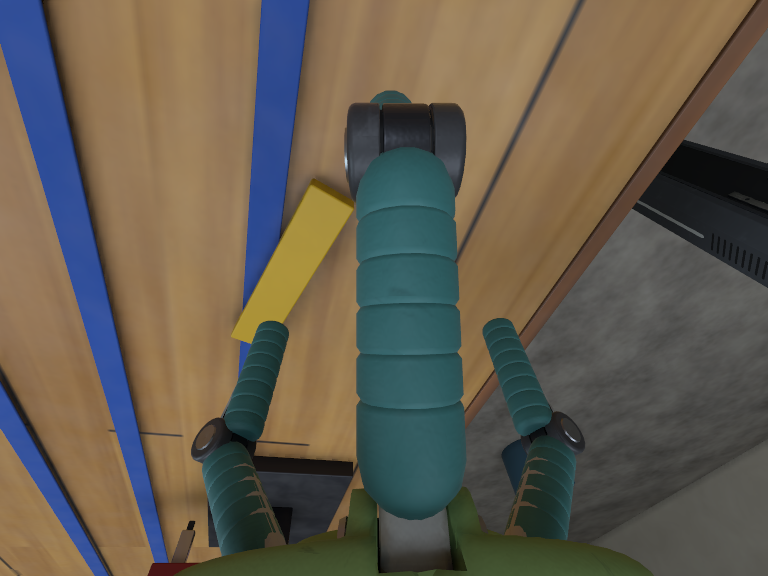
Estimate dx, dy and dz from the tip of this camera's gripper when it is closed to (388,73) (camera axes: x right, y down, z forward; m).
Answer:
(0.002, -0.148, 0.105)

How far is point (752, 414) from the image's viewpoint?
7.578 ft

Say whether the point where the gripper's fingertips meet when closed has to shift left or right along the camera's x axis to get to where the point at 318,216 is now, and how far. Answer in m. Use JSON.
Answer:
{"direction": "left", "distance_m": 0.056}

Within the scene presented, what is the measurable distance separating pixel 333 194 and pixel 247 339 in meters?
0.184

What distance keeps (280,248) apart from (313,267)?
33 mm

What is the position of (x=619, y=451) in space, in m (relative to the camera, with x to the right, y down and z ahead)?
(1.761, 1.222, 2.480)

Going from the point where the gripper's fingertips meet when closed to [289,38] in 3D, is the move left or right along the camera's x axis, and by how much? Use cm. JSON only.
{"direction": "left", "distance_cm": 6.2}

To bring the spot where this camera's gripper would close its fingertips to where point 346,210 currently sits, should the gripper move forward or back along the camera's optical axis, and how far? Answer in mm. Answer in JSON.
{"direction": "forward", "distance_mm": 143}

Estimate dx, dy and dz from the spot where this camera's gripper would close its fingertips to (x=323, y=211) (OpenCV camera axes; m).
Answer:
(-0.051, -0.059, 0.142)

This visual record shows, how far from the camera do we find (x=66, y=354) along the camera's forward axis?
0.366 metres

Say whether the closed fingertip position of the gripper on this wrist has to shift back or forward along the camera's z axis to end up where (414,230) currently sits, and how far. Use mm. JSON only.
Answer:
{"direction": "back", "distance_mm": 91}

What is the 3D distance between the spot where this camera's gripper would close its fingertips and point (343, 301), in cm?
22.7

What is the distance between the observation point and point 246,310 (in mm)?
327

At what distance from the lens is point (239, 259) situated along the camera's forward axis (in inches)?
12.34

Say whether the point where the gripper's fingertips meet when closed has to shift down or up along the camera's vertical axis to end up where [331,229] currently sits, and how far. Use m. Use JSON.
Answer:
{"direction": "up", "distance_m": 0.046}

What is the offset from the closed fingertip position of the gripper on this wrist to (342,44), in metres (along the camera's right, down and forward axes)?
(-0.029, -0.160, 0.093)

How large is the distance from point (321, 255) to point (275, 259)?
4.1 centimetres

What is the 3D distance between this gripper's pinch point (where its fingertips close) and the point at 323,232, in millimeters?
168

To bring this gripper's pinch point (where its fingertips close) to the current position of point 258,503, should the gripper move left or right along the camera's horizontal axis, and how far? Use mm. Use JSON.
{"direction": "left", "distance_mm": 34}

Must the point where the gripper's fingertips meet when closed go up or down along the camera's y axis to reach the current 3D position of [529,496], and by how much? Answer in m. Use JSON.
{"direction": "down", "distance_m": 0.060}
